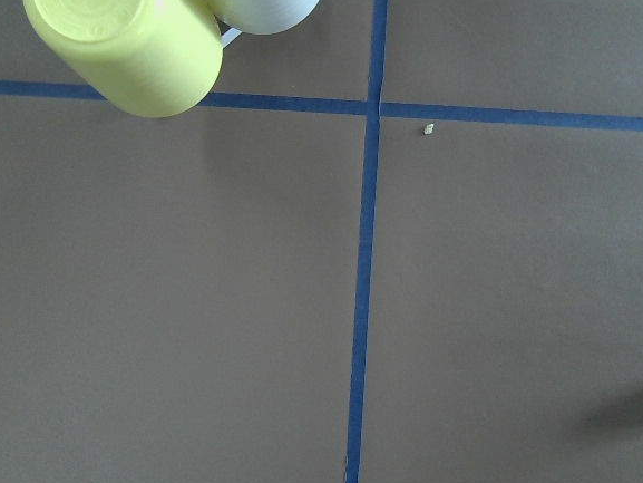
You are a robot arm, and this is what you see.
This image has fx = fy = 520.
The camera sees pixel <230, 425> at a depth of 37 centimeters.
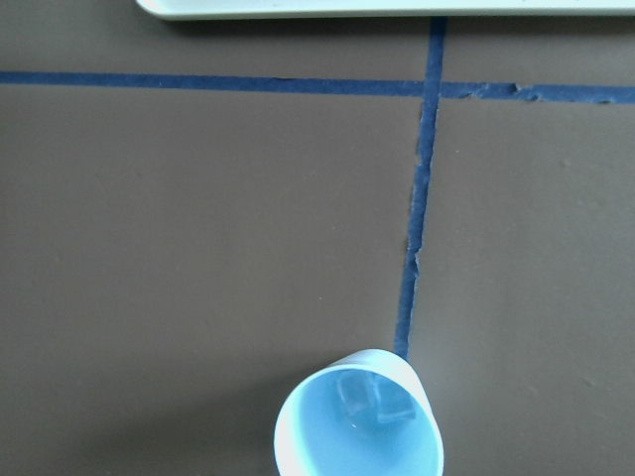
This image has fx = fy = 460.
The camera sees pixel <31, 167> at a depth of 35 centimeters.
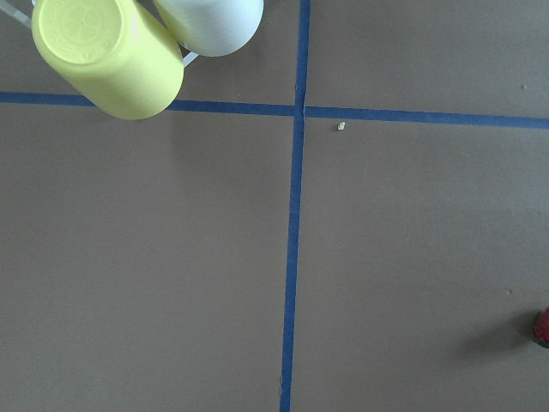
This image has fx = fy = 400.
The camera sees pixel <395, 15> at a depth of 36 centimeters.
